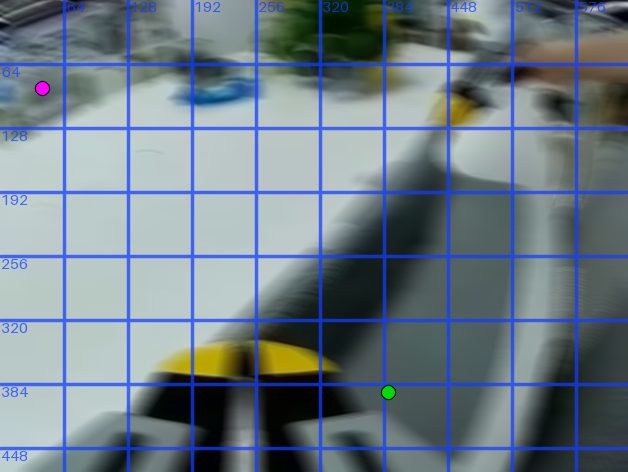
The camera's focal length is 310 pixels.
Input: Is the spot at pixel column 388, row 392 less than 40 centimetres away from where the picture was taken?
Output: yes
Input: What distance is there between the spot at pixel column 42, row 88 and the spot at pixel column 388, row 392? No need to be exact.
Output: 286 centimetres
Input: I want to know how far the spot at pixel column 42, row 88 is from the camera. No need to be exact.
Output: 149 centimetres
